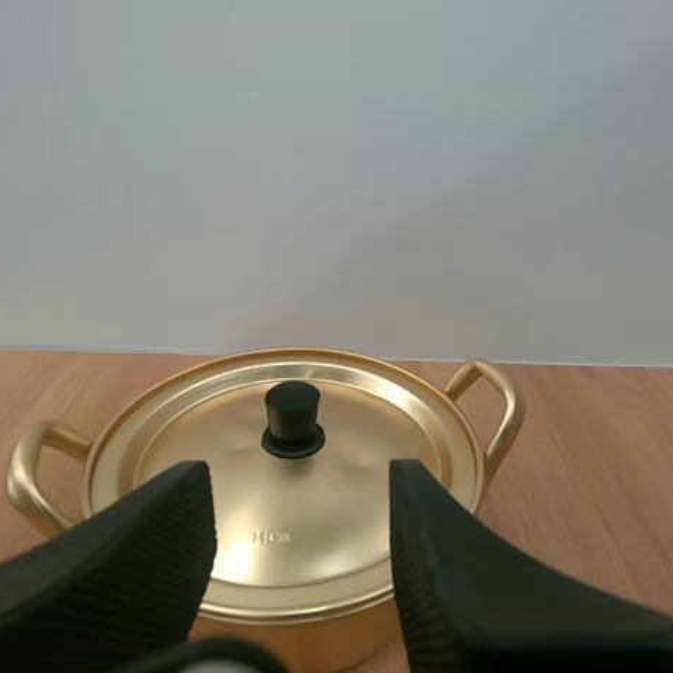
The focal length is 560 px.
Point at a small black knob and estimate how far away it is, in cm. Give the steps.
Pixel: (292, 418)
Edge pixels: (291, 457), (298, 381)
Span in pixels = √((298 - 291)² + (457 - 381)²) = 76 px
True span ≈ 3.2 cm
Depth = focal length · true span / span in pixels = 560 · 3.2 / 76 = 23.6 cm
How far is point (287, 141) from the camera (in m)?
0.370
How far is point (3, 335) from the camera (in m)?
0.444
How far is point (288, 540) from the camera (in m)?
0.198
